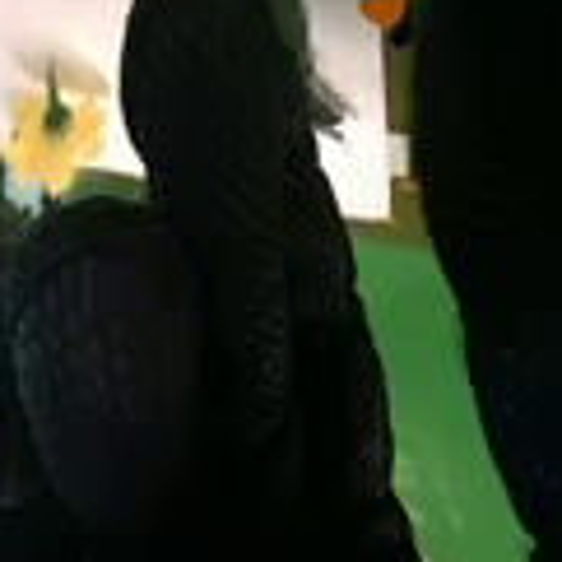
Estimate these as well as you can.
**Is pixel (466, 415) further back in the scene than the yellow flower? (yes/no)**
Yes

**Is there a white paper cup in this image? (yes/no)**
No

